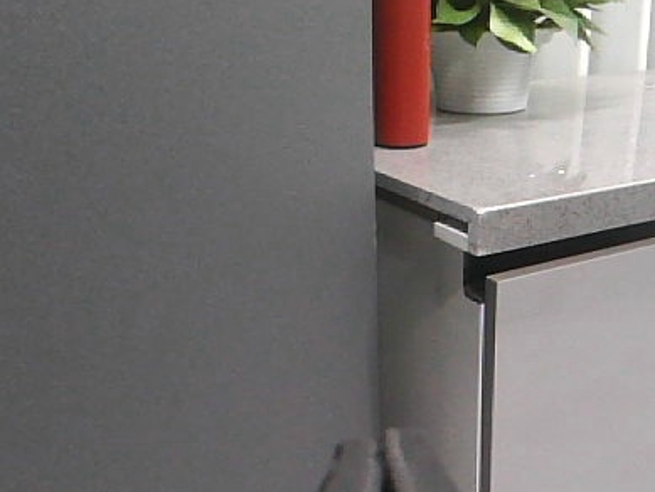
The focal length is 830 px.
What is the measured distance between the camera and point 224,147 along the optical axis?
0.657 m

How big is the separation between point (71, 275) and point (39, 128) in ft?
0.354

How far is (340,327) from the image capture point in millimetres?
764

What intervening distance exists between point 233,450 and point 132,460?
0.090 meters

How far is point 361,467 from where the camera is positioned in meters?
0.102

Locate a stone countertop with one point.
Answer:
[630, 149]

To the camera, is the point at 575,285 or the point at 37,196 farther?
the point at 575,285

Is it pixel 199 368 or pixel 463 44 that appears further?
pixel 463 44

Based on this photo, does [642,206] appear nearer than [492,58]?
Yes

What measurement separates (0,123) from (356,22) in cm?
29.2

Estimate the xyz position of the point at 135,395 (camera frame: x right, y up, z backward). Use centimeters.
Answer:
(-15.2, -11.8, -66.6)

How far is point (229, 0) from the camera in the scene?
0.630 metres

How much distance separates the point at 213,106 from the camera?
0.644 metres

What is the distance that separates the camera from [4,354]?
60.3cm

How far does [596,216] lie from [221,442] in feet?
1.372

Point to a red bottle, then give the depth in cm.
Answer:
[403,37], 91.9 cm

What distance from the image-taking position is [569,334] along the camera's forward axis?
84.1cm

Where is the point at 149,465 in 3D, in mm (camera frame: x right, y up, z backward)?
(-146, -180, -687)

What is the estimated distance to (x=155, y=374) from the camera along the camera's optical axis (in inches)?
26.44
